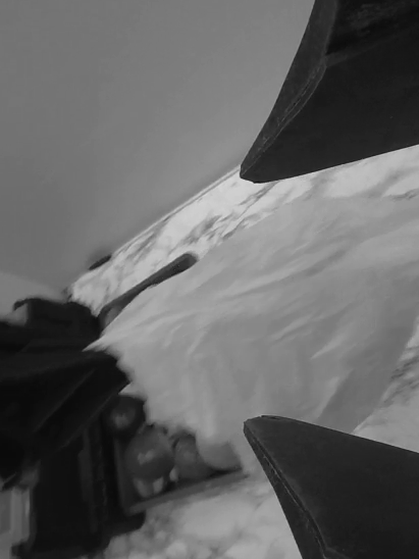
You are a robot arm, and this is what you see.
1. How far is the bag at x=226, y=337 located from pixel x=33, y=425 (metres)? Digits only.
0.117
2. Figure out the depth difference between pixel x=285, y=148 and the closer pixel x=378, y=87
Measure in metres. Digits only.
0.034
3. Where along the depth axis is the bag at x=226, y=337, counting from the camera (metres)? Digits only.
0.201
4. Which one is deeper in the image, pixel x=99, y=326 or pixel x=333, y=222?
pixel x=99, y=326
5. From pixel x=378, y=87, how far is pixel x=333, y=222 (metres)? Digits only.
0.147
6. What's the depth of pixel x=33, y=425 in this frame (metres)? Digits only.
0.213
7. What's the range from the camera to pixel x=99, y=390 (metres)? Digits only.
0.227
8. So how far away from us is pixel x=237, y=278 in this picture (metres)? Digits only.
0.212
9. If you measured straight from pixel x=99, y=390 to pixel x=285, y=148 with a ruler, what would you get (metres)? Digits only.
0.174
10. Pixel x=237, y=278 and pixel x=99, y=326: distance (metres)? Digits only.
0.605
